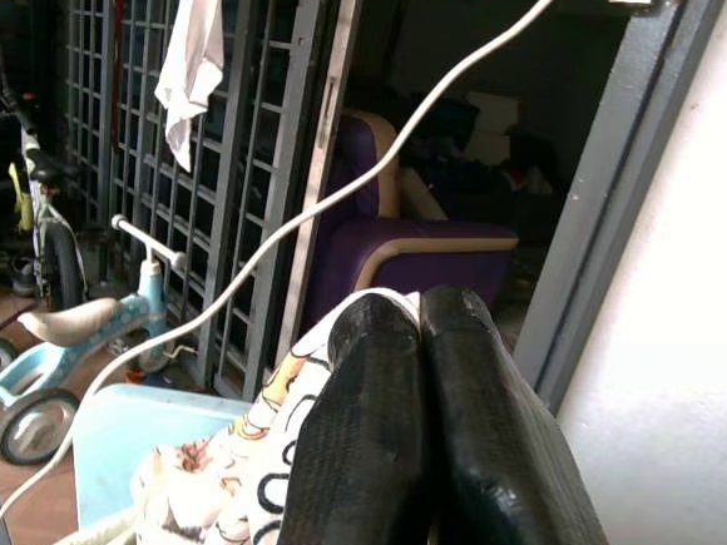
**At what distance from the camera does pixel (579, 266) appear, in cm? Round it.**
67

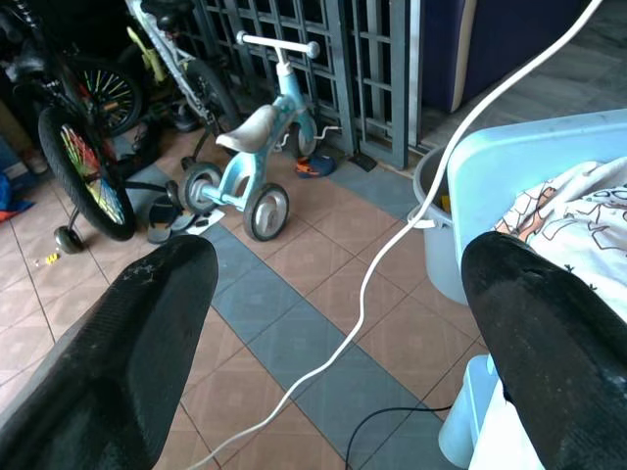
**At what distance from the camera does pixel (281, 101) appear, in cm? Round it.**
122

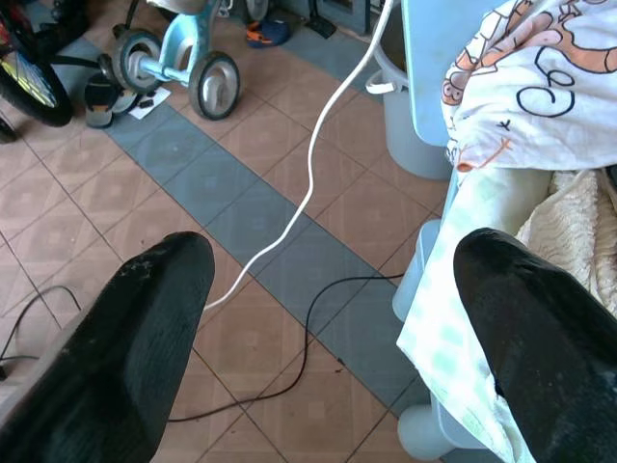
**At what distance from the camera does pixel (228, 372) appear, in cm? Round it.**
79

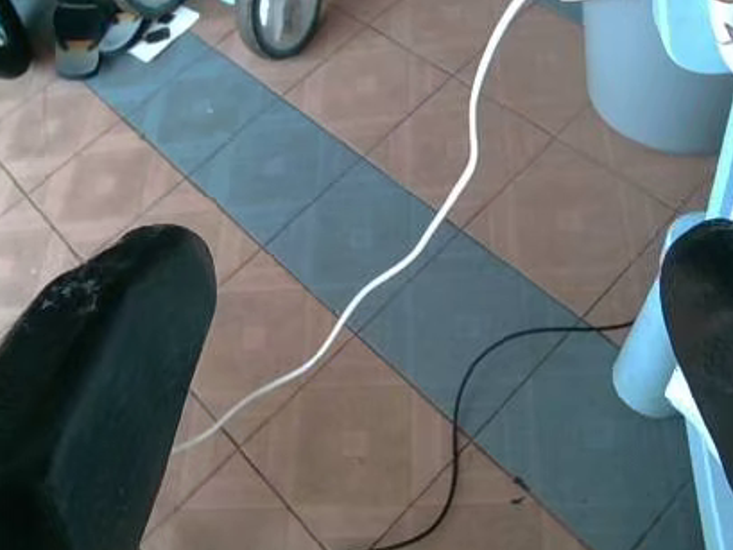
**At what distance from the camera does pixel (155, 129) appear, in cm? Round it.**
112

